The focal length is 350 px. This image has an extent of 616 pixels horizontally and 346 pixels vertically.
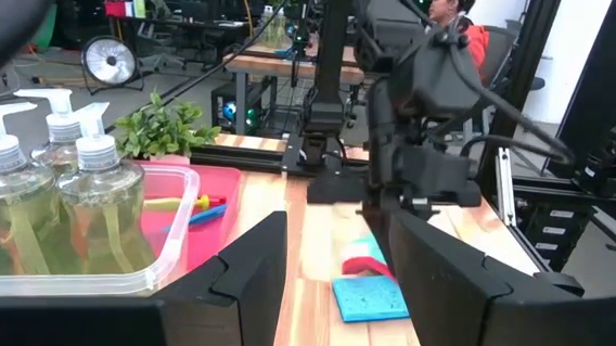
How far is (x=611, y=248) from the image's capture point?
1979mm

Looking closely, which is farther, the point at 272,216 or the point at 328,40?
the point at 328,40

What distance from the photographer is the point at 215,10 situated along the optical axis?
356.7cm

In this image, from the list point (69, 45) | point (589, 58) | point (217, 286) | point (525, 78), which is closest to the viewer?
point (217, 286)

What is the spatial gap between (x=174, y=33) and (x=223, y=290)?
4.099 meters

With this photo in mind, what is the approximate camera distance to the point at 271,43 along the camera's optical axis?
2.180m

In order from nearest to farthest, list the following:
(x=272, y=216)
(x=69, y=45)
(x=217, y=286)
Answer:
(x=217, y=286) → (x=272, y=216) → (x=69, y=45)

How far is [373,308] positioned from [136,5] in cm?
396.2

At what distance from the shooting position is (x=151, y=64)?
3711mm

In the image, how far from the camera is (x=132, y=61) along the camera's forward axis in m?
3.415

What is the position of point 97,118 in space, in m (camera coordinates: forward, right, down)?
(0.265, -0.160, -0.041)

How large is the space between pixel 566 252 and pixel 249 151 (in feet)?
2.387

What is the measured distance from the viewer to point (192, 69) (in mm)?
3852

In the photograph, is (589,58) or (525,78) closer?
(525,78)

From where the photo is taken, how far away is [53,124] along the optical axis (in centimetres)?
29.7

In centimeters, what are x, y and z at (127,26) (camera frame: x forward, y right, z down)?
(358.8, -186.8, -151.4)

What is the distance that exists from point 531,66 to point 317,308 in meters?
0.546

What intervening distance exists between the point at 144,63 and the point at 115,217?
396.4 cm

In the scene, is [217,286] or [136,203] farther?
[136,203]

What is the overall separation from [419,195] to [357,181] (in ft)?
0.277

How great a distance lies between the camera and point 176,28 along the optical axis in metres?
3.595

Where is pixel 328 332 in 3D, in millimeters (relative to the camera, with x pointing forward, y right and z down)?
(402, 23, 182)

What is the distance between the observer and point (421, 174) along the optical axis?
310 mm
